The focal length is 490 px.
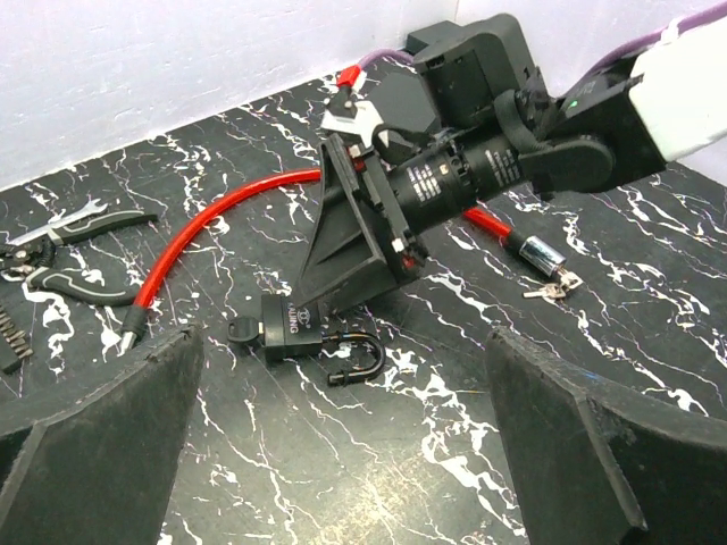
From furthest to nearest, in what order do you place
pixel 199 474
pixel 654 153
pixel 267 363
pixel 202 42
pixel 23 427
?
pixel 202 42 → pixel 267 363 → pixel 199 474 → pixel 654 153 → pixel 23 427

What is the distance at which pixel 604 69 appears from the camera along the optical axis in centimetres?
32.4

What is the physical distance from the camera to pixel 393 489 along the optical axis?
1.143ft

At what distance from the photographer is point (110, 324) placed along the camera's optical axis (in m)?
0.42

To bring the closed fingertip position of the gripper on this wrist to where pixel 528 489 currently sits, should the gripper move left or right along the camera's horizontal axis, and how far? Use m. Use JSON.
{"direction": "right", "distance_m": 0.045}

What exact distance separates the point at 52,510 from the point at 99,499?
0.048 feet

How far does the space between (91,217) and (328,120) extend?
28.6 cm

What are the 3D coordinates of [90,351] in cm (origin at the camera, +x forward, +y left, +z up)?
(40.1, 22.8, -6.6)

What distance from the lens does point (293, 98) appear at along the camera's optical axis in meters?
0.69

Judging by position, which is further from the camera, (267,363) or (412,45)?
(412,45)

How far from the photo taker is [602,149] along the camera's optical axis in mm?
308

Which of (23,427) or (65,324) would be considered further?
(65,324)

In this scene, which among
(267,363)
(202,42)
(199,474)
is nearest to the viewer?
(199,474)

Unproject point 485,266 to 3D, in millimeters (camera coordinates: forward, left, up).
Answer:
(500, -123, 6)

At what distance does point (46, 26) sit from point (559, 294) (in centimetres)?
56.4

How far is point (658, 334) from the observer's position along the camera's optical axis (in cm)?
46.0

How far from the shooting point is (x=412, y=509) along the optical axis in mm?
341

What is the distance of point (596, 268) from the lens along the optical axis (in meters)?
0.51

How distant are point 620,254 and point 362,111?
322 millimetres

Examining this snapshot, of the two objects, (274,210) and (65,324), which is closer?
(65,324)

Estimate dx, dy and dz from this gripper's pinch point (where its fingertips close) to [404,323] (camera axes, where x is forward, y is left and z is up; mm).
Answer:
(297, -44, -27)

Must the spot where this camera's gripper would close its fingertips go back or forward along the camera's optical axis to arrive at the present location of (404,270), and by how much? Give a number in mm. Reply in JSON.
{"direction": "forward", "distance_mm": 232}

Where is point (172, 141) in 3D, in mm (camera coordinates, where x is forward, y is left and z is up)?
(599, 236, 162)

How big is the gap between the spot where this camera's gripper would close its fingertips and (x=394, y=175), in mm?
247

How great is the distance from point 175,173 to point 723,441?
22.74 inches

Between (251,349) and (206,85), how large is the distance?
1.250 feet

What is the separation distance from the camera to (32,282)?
434mm
